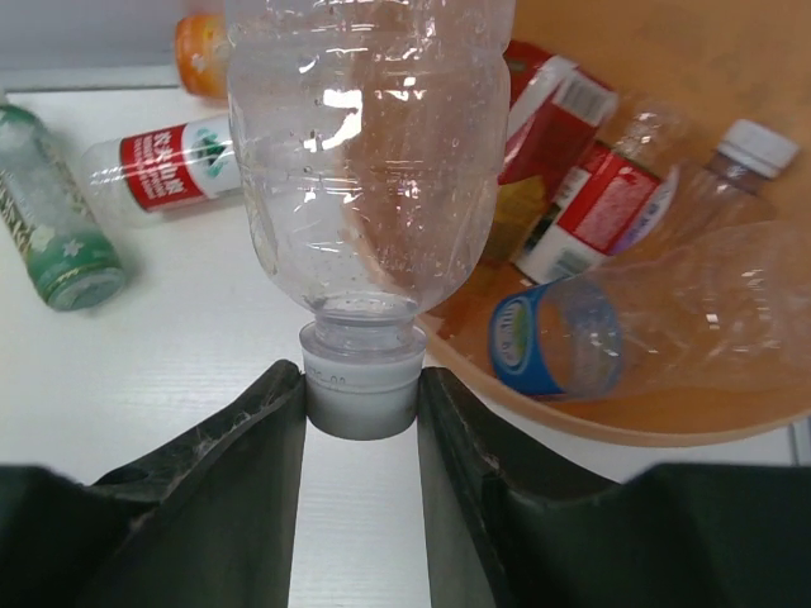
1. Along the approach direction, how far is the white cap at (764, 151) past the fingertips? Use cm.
14.9
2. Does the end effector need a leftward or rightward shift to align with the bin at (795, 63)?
right
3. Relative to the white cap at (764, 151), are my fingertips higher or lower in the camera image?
lower
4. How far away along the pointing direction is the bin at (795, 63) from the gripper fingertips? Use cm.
17.3
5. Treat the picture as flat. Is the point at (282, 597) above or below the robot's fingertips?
below
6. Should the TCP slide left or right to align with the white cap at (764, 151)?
right
